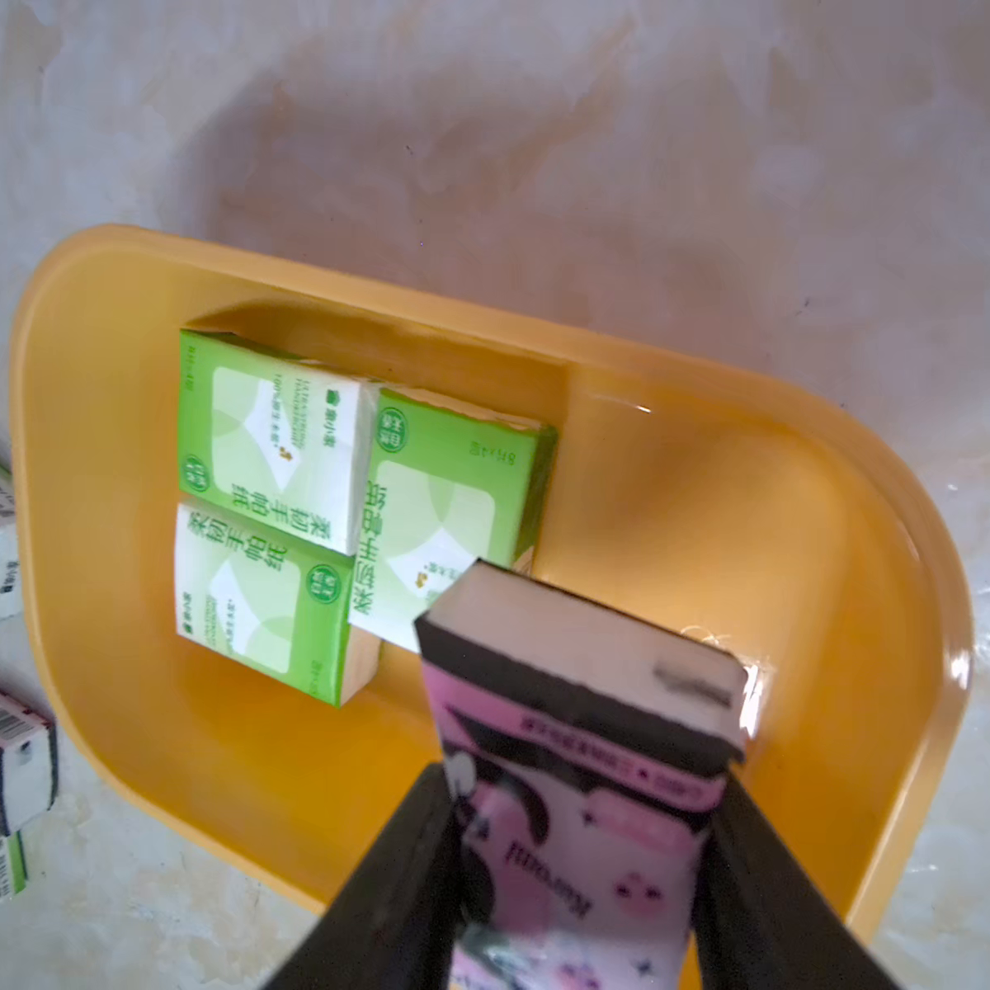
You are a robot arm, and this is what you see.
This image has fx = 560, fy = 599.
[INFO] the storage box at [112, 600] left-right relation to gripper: Left.
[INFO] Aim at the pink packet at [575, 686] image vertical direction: Up.
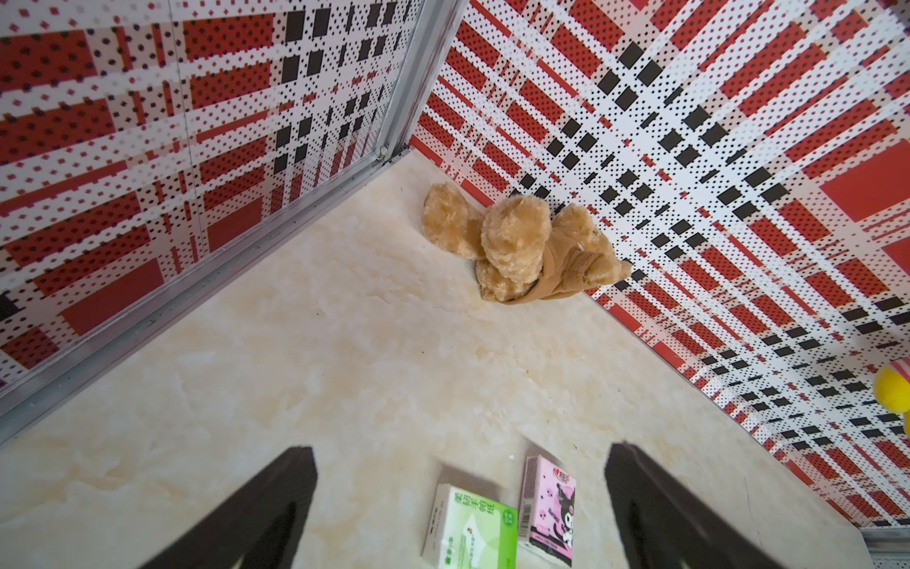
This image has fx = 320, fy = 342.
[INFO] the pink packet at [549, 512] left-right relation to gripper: Right.
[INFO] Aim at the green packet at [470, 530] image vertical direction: Down.
